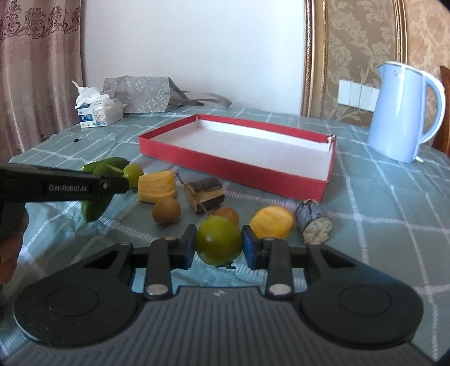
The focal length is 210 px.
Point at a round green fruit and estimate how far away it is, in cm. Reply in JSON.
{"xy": [219, 244], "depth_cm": 11.9}
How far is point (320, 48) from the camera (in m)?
0.548
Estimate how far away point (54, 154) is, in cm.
40.2
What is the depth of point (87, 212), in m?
0.177
